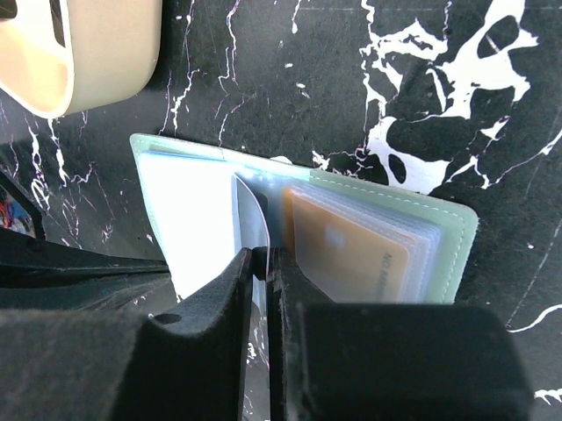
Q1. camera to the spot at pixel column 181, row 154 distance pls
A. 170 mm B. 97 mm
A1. A

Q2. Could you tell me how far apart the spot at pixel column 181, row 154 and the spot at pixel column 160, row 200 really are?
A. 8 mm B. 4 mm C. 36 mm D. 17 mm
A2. C

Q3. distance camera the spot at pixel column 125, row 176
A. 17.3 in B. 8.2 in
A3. B

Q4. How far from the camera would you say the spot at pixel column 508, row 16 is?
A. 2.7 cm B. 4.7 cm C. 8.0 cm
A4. C

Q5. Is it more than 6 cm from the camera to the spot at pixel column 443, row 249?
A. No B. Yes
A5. B

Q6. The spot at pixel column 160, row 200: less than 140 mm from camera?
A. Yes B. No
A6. B

